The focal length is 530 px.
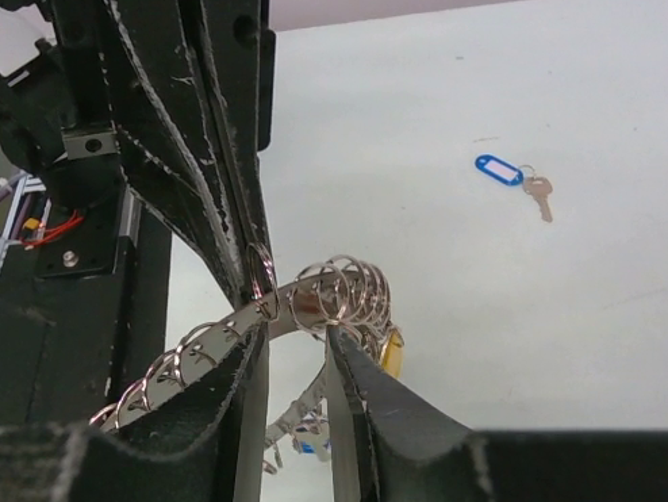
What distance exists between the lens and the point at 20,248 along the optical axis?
0.476 metres

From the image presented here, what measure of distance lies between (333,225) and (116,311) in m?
0.202

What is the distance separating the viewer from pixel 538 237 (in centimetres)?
46.4

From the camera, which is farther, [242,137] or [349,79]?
[349,79]

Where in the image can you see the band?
(329, 302)

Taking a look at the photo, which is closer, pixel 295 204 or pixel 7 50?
pixel 7 50

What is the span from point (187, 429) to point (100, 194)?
0.468 meters

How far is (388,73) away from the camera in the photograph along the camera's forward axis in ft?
2.005

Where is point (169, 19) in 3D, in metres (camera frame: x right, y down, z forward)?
(-0.046, -0.064, 0.146)

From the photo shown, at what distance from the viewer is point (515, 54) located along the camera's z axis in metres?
0.622

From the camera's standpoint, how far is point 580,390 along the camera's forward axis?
1.247ft

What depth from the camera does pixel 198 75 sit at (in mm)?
152

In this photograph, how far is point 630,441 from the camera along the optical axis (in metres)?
0.035

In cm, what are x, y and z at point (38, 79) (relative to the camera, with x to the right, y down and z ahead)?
(-22.4, -13.1, 39.1)

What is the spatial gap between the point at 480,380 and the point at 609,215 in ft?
0.664

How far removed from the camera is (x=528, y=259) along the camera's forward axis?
1.480 feet

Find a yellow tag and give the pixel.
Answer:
(392, 351)

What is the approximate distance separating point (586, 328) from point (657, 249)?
105mm

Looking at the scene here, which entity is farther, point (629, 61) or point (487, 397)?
point (629, 61)
